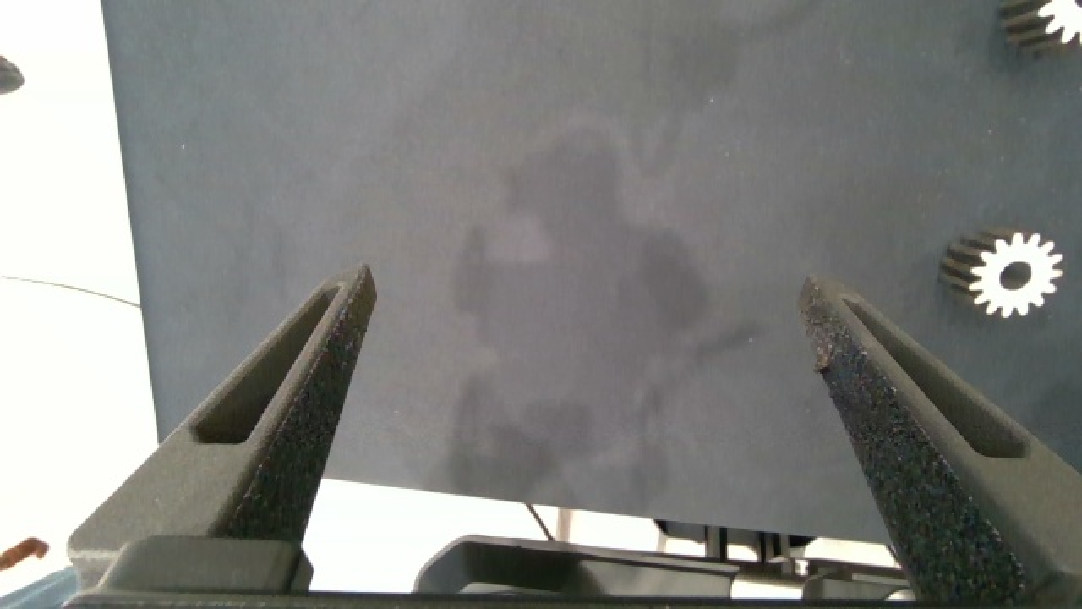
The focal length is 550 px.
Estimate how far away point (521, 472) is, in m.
0.347
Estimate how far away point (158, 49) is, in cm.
29.0
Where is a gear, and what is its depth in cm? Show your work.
Location: (998, 264)
Opposite edges: (1001, 230), (1001, 315)
Span in pixels = 315 − 230 = 85 px
Physical span ≈ 4.3 cm
Depth = focal length × physical span ÷ span in pixels = 550 × 4.3 ÷ 85 = 27.8 cm
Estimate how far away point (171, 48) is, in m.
0.290
